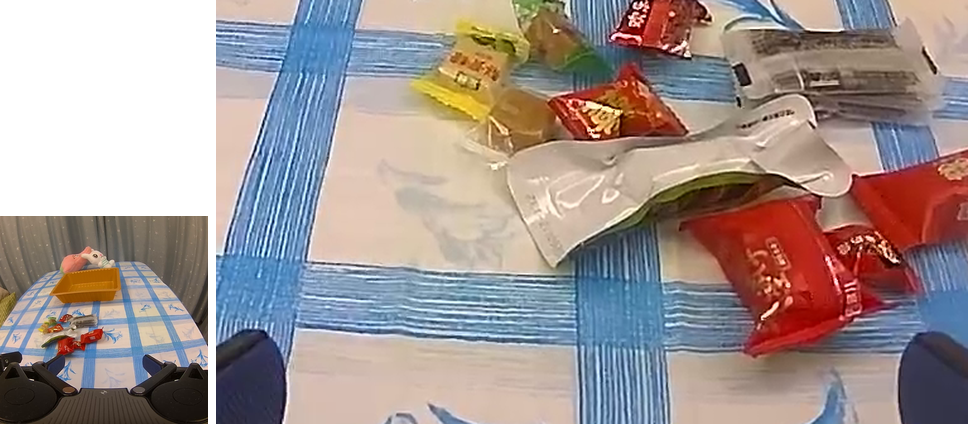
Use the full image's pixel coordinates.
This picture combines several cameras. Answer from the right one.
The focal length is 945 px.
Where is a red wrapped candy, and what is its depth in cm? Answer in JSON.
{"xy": [621, 108], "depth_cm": 33.7}
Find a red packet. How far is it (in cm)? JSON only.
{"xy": [784, 276], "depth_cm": 28.0}
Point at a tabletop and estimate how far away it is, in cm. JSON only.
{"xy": [317, 117], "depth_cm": 34.0}
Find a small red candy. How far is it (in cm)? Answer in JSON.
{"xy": [871, 254], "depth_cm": 30.3}
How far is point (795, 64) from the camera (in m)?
0.358
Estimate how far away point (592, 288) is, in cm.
30.3
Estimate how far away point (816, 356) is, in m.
0.294
